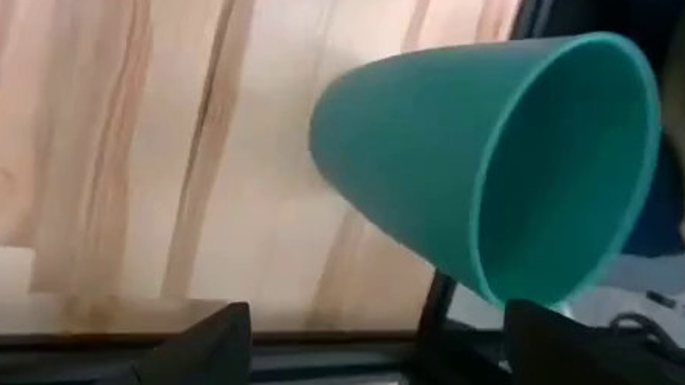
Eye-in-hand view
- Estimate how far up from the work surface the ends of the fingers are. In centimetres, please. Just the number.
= 10.9
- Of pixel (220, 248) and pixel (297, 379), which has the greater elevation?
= pixel (297, 379)
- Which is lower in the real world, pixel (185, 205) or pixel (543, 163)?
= pixel (185, 205)
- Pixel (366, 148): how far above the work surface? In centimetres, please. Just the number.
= 4.6
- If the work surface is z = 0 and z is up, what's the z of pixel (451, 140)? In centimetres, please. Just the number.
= 8.5
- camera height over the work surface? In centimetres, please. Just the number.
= 18.3
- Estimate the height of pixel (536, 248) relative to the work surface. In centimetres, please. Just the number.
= 8.1
